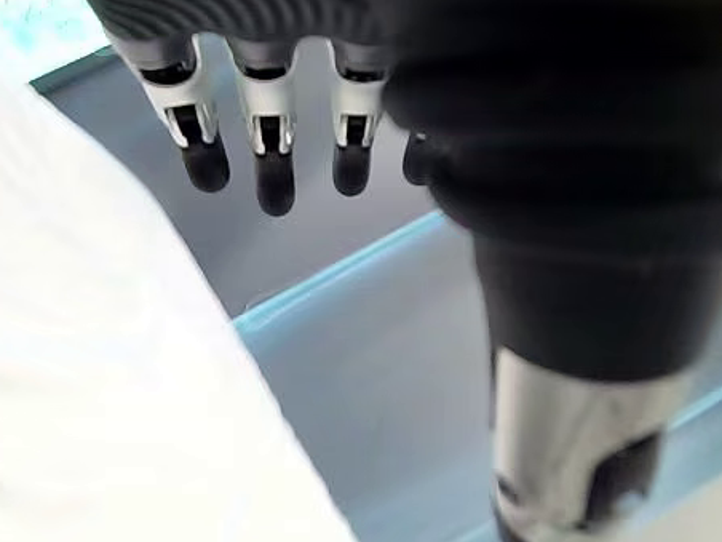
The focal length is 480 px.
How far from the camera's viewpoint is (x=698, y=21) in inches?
1.94

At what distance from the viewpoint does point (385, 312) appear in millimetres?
1165

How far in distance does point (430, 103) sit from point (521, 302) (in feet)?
0.095

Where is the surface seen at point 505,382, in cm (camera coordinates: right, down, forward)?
(2.2, 1.7, 7.7)

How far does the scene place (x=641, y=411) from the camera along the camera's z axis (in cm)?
6.8

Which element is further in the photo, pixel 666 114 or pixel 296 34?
pixel 296 34

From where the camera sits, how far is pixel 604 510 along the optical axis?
76 millimetres

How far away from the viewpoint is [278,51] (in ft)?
0.462

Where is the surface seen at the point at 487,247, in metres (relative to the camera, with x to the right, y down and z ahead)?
(0.017, -0.003, 0.068)

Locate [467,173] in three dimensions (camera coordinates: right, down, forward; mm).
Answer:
(14, -13, 66)

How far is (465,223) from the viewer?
0.233ft

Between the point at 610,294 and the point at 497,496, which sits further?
the point at 497,496

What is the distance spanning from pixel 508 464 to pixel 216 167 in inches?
5.53

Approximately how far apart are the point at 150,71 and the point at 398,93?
0.080 meters

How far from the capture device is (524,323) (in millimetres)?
69

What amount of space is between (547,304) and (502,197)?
1.5cm

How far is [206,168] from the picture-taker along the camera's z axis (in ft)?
0.569

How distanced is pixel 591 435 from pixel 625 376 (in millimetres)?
11

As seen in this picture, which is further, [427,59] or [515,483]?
[515,483]

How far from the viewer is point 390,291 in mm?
1181
